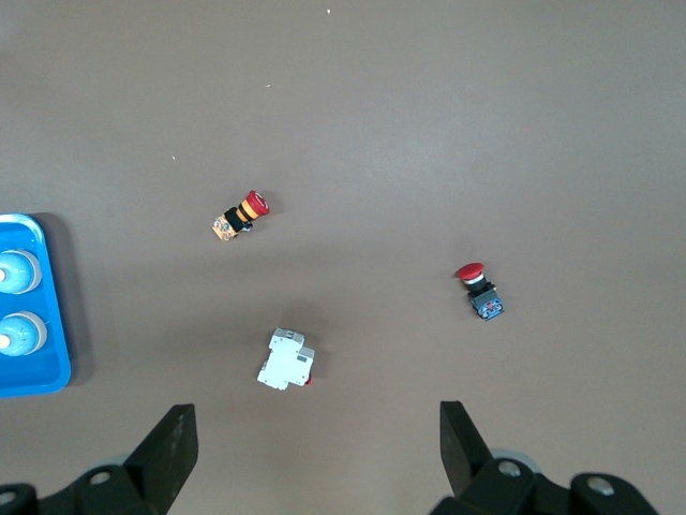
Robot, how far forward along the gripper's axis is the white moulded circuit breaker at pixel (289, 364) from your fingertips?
41.2 cm
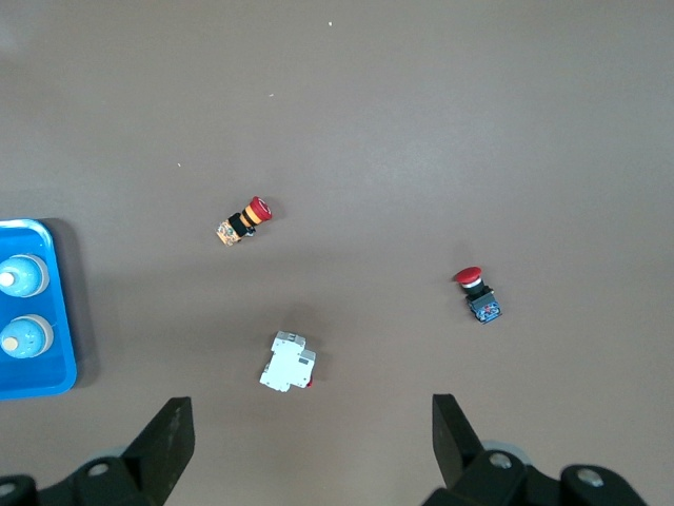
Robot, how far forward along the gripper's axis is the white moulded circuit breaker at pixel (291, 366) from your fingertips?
41.2 cm
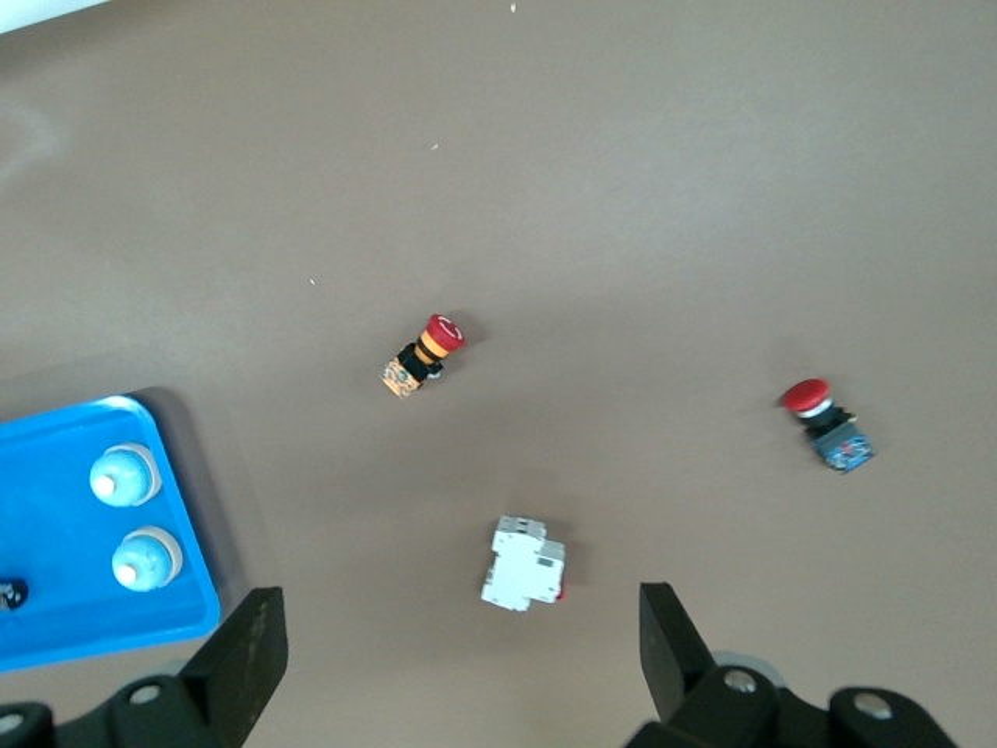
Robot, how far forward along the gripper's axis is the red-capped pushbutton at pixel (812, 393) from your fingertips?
33.1 cm
